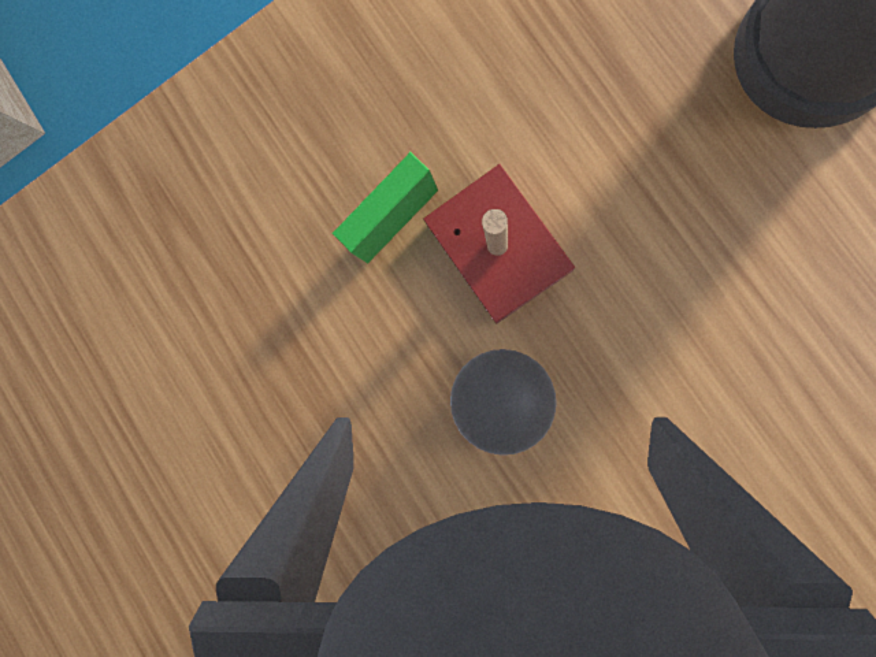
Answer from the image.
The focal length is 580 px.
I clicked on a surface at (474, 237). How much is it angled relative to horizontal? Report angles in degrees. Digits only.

0

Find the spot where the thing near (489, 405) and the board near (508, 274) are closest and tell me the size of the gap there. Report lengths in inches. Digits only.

0.7

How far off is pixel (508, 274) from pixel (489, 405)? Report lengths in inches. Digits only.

3.2

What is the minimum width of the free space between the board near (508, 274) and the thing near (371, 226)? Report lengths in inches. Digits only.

0.4

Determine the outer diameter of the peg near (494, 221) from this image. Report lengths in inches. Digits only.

0.5

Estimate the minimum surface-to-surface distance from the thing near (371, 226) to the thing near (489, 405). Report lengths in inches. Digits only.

3.4

